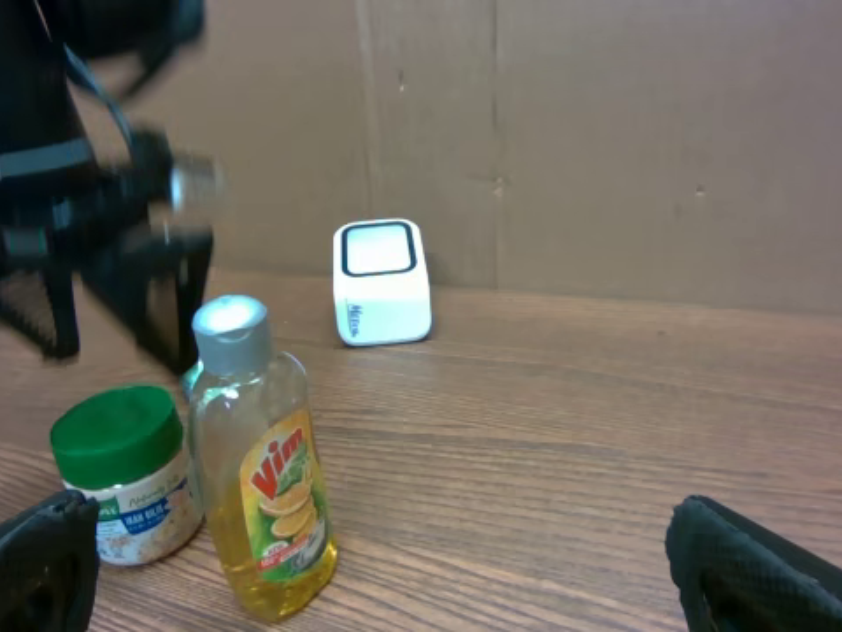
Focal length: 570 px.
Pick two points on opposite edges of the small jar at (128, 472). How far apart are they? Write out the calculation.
True size ≈ 10.0 cm
Edge pixels: (102, 393), (157, 558)
Apparent size = sqrt((157 - 102)^2 + (558 - 393)^2) = 174 px
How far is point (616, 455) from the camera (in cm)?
38.0
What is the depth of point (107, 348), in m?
0.585
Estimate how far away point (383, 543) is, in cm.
32.8
